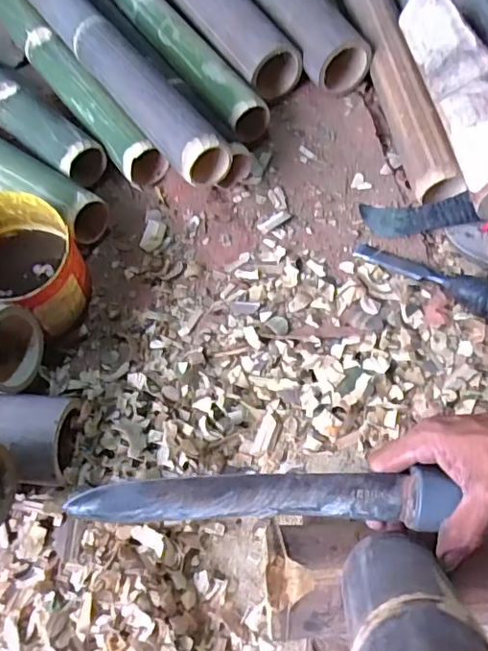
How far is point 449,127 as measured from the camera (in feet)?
1.831

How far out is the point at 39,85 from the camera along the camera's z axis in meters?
0.778

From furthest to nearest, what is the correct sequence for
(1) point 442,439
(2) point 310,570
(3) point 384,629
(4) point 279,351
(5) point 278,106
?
1. (5) point 278,106
2. (4) point 279,351
3. (2) point 310,570
4. (1) point 442,439
5. (3) point 384,629

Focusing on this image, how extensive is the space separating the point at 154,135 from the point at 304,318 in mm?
255

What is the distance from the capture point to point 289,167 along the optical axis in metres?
0.664

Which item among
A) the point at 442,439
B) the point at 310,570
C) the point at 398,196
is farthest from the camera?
the point at 398,196

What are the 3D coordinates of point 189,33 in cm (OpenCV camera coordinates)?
(-7.3, -39.2, 72.9)

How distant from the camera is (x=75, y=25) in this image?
696 millimetres

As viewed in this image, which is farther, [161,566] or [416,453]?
[161,566]

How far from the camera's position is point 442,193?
58.7 centimetres

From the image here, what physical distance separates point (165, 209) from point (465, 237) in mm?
351

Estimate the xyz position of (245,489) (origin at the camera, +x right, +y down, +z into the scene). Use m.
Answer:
(0.002, 0.106, 0.353)

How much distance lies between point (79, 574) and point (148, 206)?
0.407m

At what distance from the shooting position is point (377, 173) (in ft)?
2.117

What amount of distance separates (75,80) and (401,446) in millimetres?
619

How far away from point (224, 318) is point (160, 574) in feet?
0.838

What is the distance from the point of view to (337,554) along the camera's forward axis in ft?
1.289

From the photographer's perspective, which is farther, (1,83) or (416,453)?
(1,83)

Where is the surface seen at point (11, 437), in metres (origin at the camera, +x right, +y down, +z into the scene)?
(-0.198, 0.096, 0.475)

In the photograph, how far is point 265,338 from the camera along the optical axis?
1.837 feet

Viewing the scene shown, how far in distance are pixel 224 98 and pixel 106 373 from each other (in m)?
0.356

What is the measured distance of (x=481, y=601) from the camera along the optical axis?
37.5 cm
